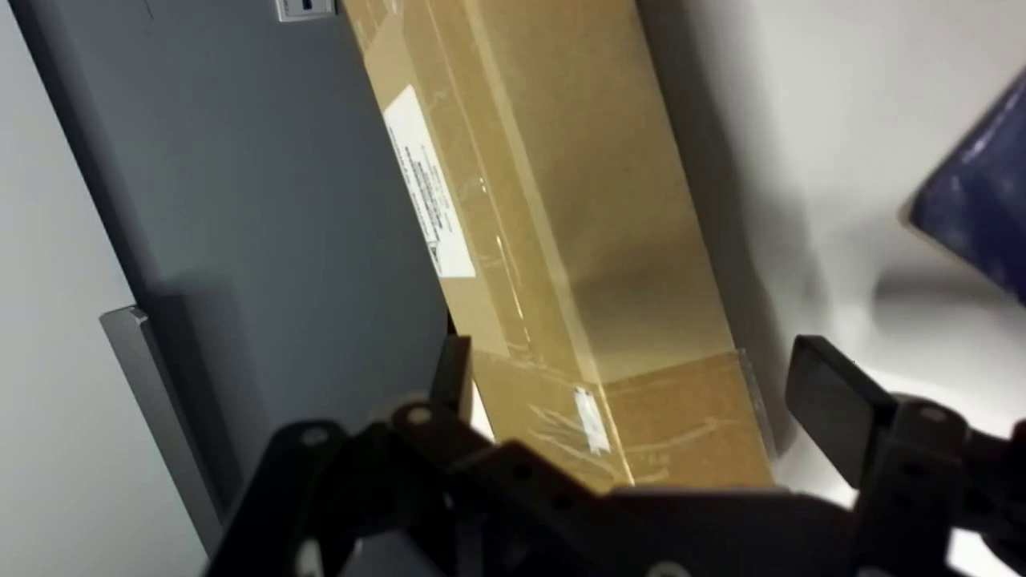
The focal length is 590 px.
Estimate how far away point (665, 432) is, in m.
0.170
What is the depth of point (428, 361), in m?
1.951
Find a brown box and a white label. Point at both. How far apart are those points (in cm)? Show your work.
Brown box: at (515, 81), depth ≈ 15.4 cm
White label: at (589, 413), depth ≈ 17.6 cm
Difference across the image ≈ 9.4 cm
Depth difference = 17.6 − 15.4 = 2.2 cm
Straight-line distance = √(difference across the image² + depth difference²) = √(9.4² + 2.2²) = 9.7 cm
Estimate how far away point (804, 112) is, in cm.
16.3
